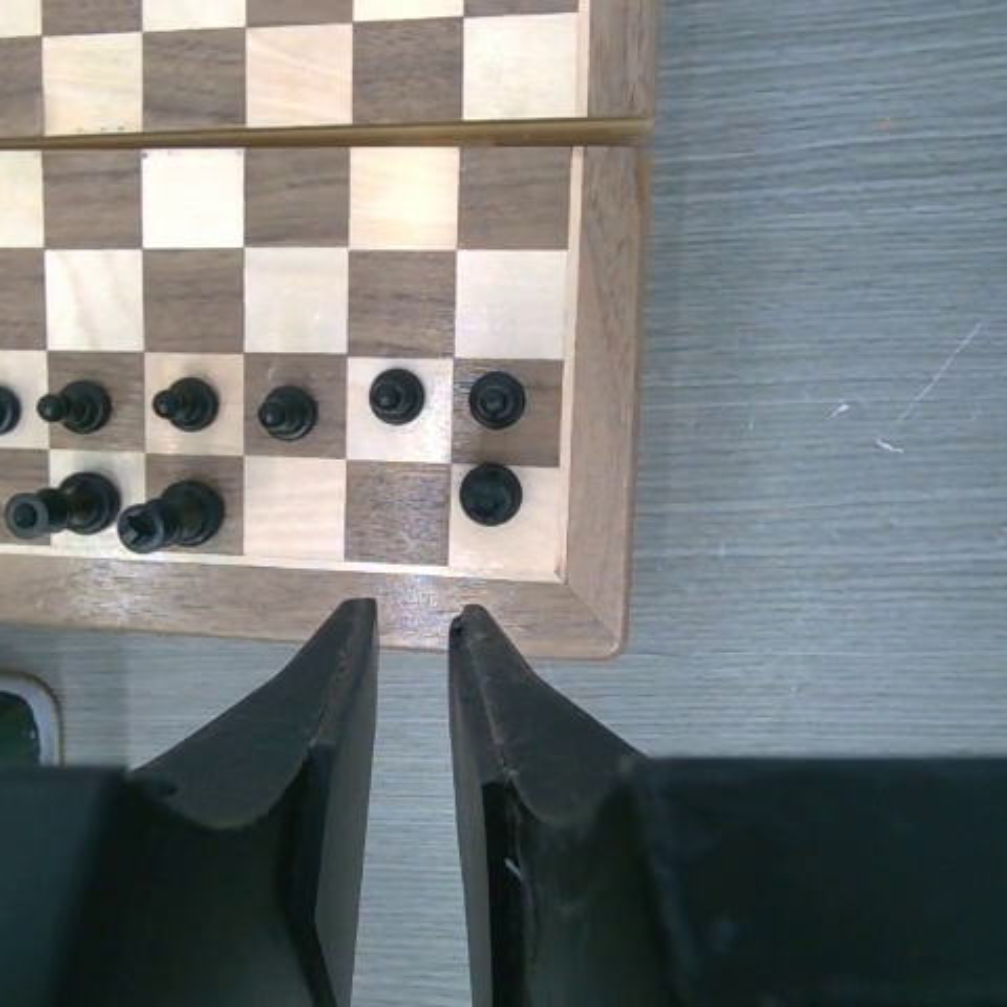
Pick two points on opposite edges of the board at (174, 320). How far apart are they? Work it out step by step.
Physical size: about 14.1 cm
Edges: (174, 150), (174, 630)
Apparent size = 630 - 150 = 480 px
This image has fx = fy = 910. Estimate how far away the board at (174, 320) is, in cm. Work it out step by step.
Depth = focal length * physical size / apparent size = 910 * 14.1 / 480 = 26.7 cm
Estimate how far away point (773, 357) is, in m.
0.27
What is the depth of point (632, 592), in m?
0.28
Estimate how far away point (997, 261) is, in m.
0.26
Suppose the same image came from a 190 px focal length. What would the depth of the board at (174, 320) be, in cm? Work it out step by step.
Depth = focal length * physical size / apparent size = 190 * 14.1 / 480 = 5.6 cm
